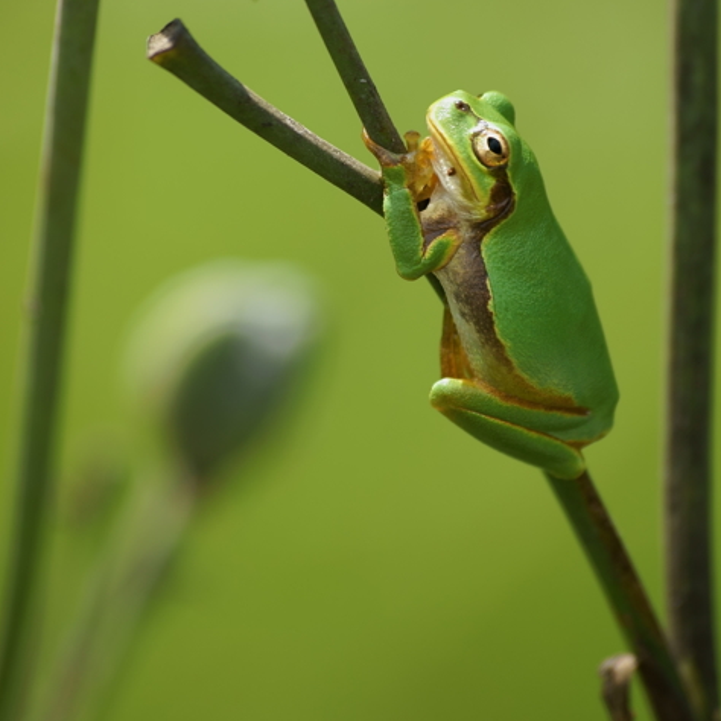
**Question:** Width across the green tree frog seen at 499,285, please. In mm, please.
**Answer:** 13 millimetres.

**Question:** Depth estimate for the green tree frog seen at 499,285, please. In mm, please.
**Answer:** 103 millimetres.

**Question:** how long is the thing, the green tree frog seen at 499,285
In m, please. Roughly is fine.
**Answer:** 0.04 metres.

